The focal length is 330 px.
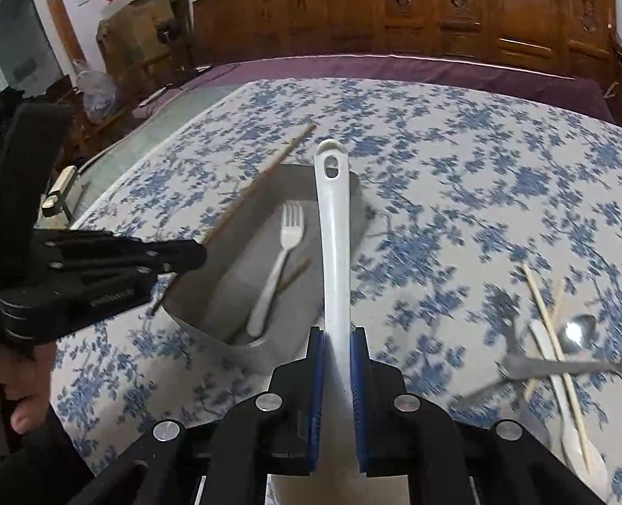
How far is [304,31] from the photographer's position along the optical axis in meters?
1.278

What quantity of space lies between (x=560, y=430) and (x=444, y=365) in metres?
0.112

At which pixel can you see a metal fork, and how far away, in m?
[607,365], 0.170 m

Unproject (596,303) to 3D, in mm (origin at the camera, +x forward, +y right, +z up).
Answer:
(215, 260, -47)

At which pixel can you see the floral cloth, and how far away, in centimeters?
(500, 196), 33.1 centimeters

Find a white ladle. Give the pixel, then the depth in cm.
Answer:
(334, 239), 13.7 cm

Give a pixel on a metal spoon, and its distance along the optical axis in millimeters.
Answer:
(577, 328), 192 millimeters

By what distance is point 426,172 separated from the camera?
38.7cm

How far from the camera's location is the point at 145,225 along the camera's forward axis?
45.9 centimetres

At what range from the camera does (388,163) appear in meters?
0.416

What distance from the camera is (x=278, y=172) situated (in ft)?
1.226

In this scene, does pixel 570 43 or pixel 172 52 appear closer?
pixel 570 43

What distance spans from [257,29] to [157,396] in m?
1.701

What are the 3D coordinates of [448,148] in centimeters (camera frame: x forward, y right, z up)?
(41.1, 18.7, 14.5)

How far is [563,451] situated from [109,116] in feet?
7.076

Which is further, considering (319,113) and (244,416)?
(319,113)

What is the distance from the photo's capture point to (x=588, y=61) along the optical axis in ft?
2.217

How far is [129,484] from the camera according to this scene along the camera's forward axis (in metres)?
0.050

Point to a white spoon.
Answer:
(572, 443)

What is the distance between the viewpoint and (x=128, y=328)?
0.332m

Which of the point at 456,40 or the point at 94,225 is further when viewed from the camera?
the point at 456,40

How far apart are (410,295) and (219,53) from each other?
1.879 meters
